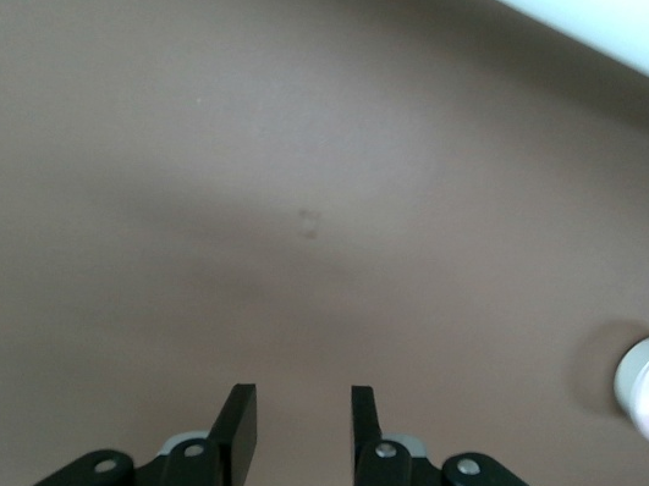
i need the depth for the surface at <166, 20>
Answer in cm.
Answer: 44.4
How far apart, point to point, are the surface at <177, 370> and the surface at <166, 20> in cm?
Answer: 35.0
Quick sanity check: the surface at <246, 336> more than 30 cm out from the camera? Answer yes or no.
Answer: yes
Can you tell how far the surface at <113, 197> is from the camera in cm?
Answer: 46.7
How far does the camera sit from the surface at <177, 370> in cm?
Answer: 50.0
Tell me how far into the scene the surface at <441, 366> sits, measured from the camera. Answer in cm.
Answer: 52.2
